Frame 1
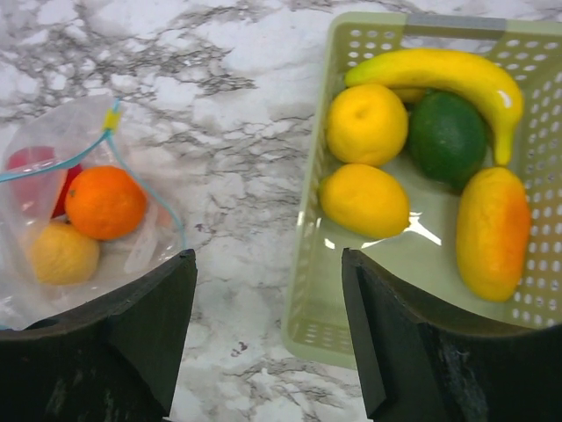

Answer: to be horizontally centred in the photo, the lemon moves right.
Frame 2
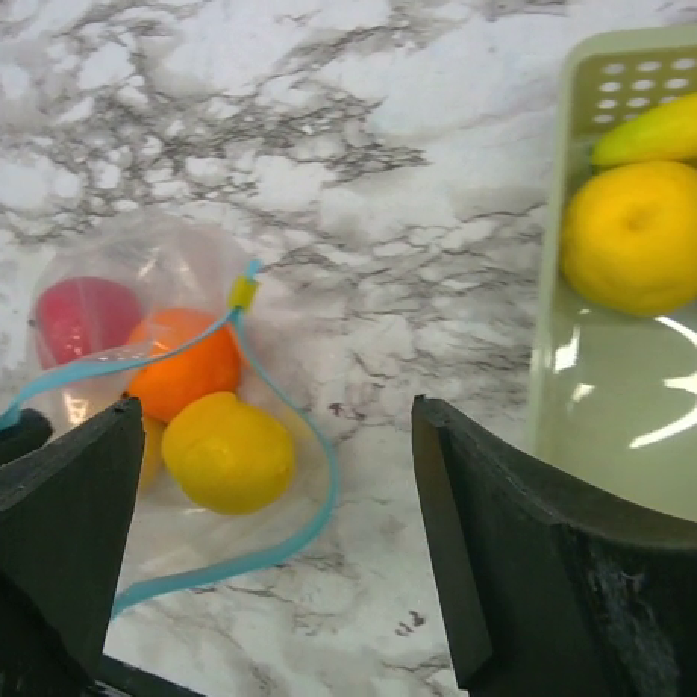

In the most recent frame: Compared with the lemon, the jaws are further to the left in the image.
